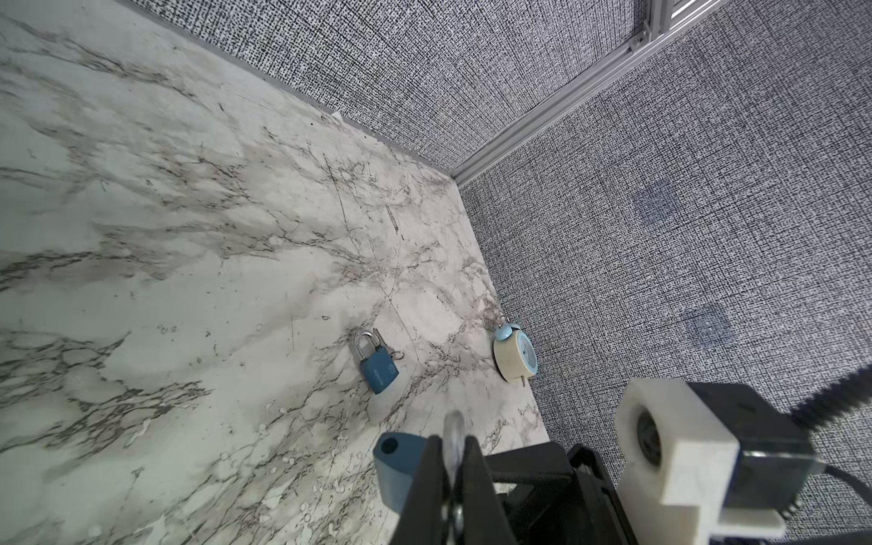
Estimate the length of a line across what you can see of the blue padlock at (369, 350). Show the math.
Real size ~ 6.4 cm
Opposite edges: (359, 330), (387, 386)
Size in pixels = sqrt((387 - 359)**2 + (386 - 330)**2) = 63 px
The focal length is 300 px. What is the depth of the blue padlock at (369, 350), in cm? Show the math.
Depth = focal length * real size / size in pixels = 300 * 6.4 / 63 = 30.5 cm
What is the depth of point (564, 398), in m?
0.69
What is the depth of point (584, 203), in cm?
66.0
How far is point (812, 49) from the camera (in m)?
0.49
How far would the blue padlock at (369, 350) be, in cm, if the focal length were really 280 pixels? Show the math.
Depth = focal length * real size / size in pixels = 280 * 6.4 / 63 = 28.4 cm
